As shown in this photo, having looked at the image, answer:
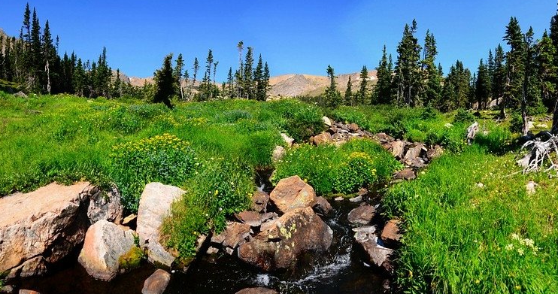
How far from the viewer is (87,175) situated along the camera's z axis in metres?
10.1

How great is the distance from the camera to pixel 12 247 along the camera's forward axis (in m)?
7.58

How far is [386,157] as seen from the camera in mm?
17022

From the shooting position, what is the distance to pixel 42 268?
790cm

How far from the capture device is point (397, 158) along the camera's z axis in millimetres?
19051

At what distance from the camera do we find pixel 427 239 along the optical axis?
7082 millimetres

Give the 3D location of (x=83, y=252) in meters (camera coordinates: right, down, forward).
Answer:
(-4.81, 2.59, 8.45)

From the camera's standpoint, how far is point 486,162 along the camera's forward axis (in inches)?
493

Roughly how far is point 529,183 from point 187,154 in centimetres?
1080

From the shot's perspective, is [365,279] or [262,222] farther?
[262,222]

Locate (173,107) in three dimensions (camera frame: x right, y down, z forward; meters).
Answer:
(-9.79, -3.62, 32.00)

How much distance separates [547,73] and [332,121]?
123 feet

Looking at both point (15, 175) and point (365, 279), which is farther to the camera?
point (15, 175)

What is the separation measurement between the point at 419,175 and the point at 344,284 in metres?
6.49

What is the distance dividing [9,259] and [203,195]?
4.60m

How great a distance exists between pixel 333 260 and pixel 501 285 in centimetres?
411

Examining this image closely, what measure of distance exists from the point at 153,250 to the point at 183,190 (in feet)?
7.12

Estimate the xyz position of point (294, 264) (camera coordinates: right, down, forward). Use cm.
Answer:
(38, 291, 851)

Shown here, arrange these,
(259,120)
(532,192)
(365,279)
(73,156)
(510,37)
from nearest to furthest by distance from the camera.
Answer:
(365,279), (532,192), (73,156), (259,120), (510,37)

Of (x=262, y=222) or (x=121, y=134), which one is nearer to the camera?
(x=262, y=222)

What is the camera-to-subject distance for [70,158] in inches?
445

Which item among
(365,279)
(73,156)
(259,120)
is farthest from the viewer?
(259,120)

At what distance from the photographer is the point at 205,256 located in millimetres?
9055
